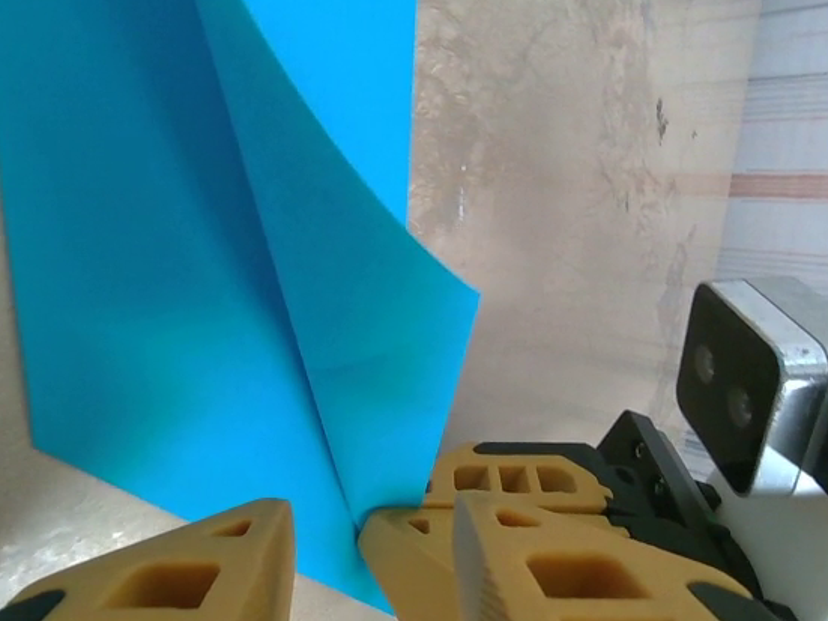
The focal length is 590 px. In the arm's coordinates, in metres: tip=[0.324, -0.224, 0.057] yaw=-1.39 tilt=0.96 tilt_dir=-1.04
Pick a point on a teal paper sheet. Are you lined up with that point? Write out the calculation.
Teal paper sheet: pixel (241, 331)
Going straight down, the gripper lands at: (208, 453)
Offset right in the picture ≈ 0.009 m
Offset up in the picture ≈ 0.024 m
Picture right, in the arm's axes = (cos(yaw), sin(yaw)) = (cos(-1.39), sin(-1.39)) = (0.180, -0.984)
Picture up, in the arm's axes = (-sin(yaw), cos(yaw)) = (0.984, 0.180)
Move = offset right · picture right + offset up · picture up = 0.009 · (0.180, -0.984) + 0.024 · (0.984, 0.180) = (0.025, -0.005) m
Goal = tip + move = (0.324, -0.224) + (0.025, -0.005) = (0.349, -0.229) m
Distance to move = √(0.025² + (-0.005)²) = 0.025 m
Lined up (within 0.02 m)? 0.025 ≥ 0.02, so no
